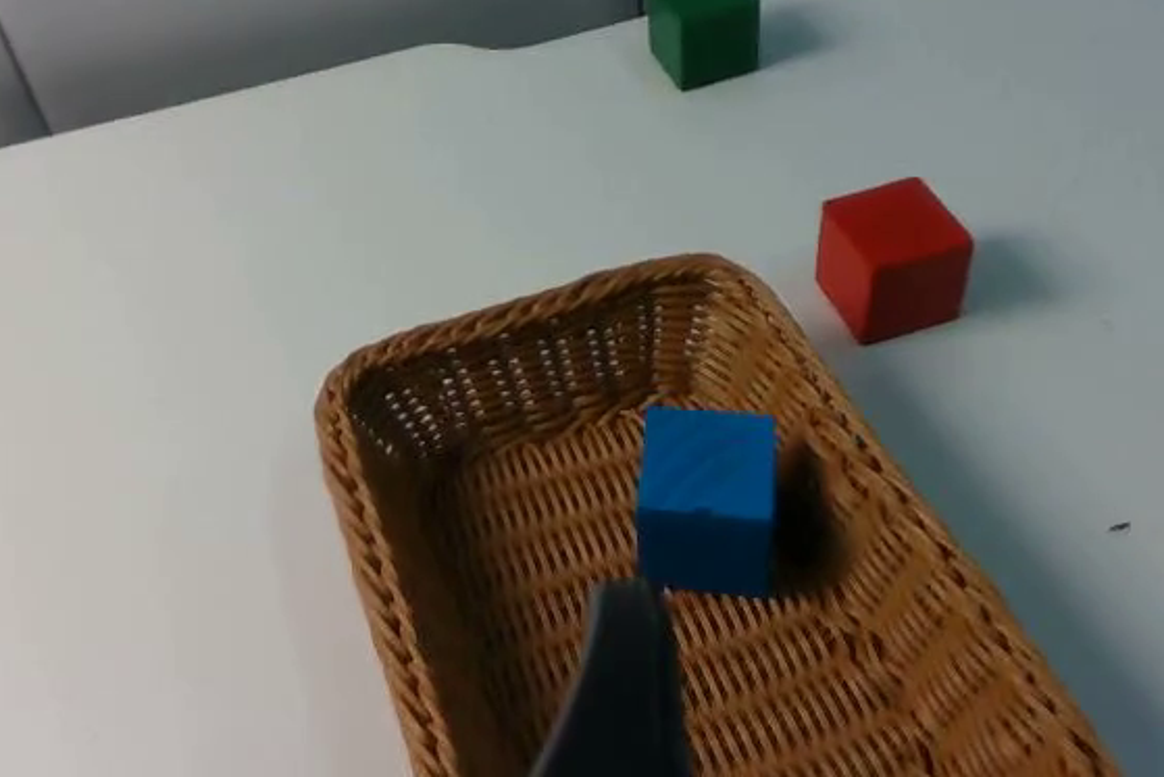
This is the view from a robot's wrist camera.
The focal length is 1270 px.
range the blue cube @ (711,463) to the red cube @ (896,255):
6 in.
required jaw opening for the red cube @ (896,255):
3 in.
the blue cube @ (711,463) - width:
2 in.
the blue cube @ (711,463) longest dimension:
3 in.
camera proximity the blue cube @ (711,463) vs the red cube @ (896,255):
The blue cube.
